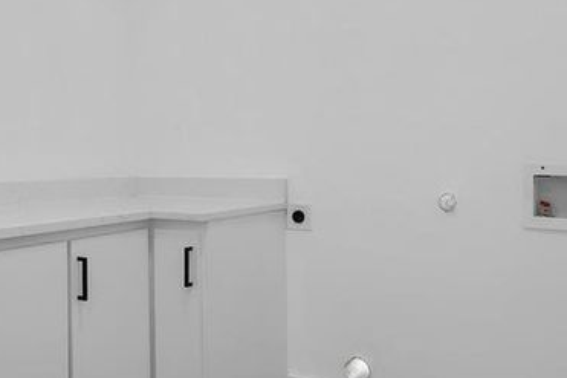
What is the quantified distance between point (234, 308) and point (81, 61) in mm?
1257

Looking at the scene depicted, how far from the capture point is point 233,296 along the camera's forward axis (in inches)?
90.6

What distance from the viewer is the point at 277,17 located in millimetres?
2644

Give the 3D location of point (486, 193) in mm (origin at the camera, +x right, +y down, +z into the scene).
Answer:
(655, 8, 2338)

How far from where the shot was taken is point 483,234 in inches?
92.4

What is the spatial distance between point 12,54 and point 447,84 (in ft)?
5.26

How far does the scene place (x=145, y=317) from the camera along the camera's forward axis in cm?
222

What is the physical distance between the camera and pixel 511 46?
7.45ft

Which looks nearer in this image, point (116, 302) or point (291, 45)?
point (116, 302)

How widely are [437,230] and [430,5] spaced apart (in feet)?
2.57

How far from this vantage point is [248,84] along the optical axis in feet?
8.90

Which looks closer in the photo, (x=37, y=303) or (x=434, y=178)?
(x=37, y=303)

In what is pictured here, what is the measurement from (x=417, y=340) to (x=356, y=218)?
1.55 ft

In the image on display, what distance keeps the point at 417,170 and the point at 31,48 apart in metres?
1.54

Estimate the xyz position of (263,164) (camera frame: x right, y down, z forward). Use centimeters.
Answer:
(-9, -10, 269)

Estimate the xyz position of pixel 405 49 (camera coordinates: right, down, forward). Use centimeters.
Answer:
(42, -50, 243)

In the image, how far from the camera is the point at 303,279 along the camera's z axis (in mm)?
2650

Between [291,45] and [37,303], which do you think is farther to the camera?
[291,45]

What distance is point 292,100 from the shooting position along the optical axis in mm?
2630

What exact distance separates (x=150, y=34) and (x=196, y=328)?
1.45 m

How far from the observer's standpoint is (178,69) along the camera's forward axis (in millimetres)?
2869
